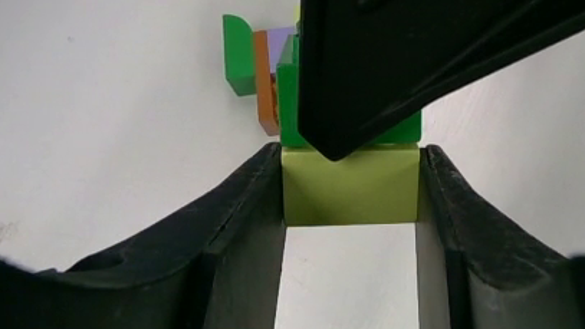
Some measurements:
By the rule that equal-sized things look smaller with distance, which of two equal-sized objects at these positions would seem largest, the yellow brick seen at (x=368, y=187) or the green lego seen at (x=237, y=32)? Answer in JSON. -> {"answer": "the yellow brick"}
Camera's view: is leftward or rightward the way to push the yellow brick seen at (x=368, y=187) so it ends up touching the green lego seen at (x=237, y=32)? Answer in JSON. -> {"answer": "leftward"}
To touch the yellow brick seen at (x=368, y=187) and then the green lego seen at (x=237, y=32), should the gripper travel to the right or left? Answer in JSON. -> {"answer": "left"}
